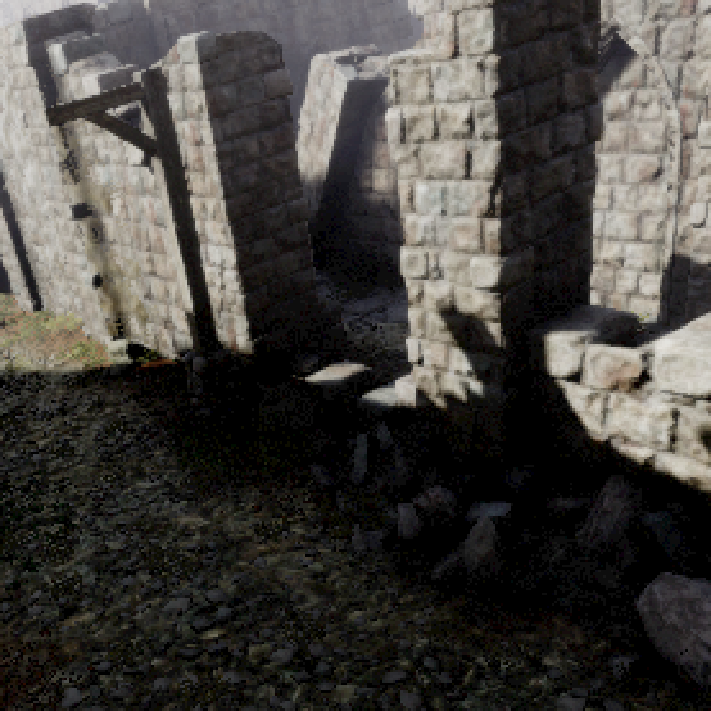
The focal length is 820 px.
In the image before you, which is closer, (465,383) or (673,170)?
(465,383)

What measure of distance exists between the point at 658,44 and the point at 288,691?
9904 millimetres

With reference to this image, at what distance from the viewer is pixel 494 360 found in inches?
345

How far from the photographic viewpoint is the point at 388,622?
7.53 metres

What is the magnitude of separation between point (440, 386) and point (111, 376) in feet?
24.6

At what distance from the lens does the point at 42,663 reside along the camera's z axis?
23.6 ft

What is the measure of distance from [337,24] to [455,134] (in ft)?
59.0

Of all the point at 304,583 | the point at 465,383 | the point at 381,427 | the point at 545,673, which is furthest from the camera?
the point at 381,427

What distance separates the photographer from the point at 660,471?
26.7 ft

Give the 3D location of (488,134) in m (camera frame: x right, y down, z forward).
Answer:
(1.05, -1.80, 7.99)

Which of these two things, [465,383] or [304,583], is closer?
[304,583]

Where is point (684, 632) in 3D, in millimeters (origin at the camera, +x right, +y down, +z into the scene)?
(2507, 2207, 6752)

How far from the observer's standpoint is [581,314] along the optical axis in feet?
29.2

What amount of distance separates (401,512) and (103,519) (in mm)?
3783

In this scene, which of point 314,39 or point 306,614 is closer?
point 306,614

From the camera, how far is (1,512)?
10144 mm

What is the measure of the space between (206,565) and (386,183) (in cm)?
1033

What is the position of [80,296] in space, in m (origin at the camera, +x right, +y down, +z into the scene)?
(-5.75, -1.22, 16.92)

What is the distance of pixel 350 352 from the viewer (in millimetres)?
14629

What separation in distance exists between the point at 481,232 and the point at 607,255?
6.63 meters

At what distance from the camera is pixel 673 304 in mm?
13516

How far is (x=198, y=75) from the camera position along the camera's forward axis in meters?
11.0

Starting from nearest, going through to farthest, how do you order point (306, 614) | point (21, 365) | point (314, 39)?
point (306, 614) < point (21, 365) < point (314, 39)
